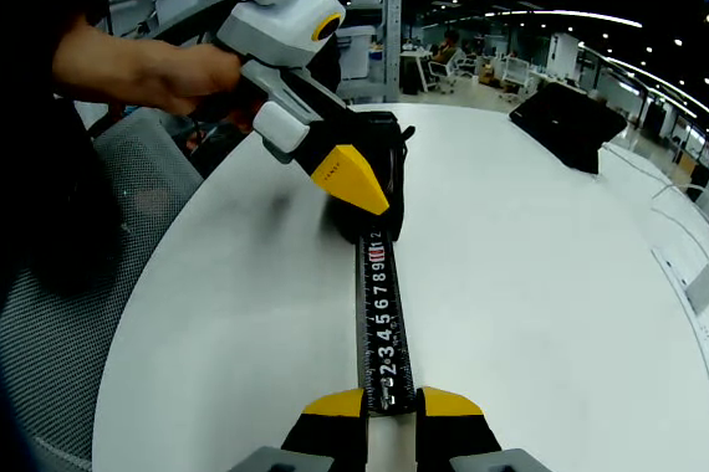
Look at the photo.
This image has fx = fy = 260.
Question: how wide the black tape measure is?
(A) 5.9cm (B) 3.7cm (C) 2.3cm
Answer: C

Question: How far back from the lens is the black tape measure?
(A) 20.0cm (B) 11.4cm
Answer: B

